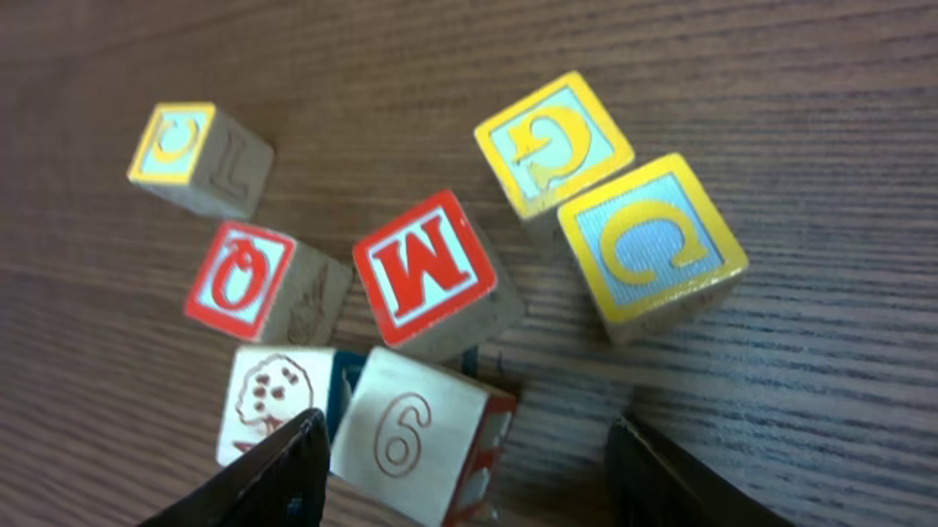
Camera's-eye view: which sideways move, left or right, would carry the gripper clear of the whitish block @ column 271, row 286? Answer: right
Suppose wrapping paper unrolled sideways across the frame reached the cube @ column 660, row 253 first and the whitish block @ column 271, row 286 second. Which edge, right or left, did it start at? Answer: right
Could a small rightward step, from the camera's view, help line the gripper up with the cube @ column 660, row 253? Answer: yes
